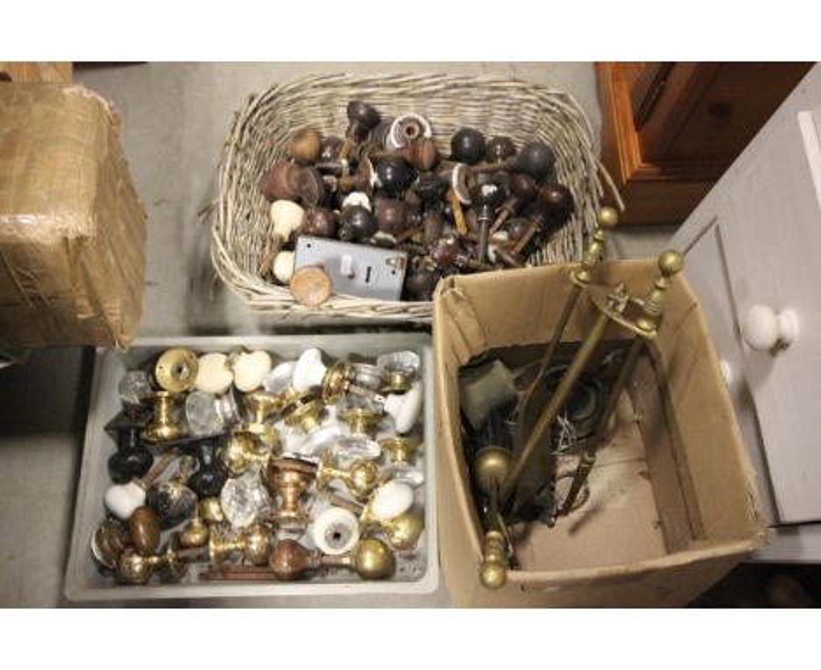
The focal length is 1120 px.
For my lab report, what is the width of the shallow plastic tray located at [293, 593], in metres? Approximately 0.437 metres.
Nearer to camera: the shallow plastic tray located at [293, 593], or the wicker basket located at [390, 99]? That would be the shallow plastic tray.
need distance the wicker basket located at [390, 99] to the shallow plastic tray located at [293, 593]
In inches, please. Somewhere around 26.5 inches.
